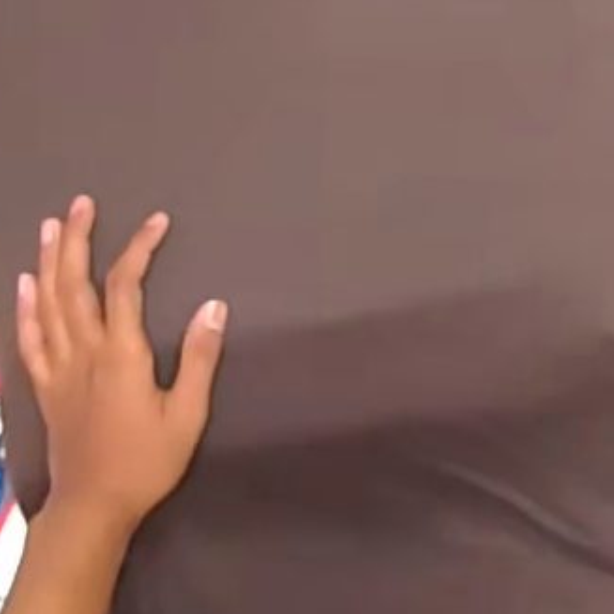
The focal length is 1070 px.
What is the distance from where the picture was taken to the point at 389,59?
654 millimetres

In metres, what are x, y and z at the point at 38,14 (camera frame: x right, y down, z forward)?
(-0.165, -0.179, 0.654)

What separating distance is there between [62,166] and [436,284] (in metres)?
0.246

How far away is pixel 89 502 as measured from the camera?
0.558 metres

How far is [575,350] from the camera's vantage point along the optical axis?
0.659m

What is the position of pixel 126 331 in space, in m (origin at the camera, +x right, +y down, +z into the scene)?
(-0.101, 0.014, 0.594)

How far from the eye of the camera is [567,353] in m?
0.661

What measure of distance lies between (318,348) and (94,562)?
219 millimetres

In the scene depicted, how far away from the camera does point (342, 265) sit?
0.687m

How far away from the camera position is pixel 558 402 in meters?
0.668

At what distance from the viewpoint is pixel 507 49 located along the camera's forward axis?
639 mm

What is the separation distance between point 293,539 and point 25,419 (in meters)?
0.198

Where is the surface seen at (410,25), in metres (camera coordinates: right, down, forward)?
(0.061, -0.168, 0.647)

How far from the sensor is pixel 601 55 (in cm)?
62.5

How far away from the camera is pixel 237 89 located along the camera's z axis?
66.0cm

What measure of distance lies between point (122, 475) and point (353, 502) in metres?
0.200
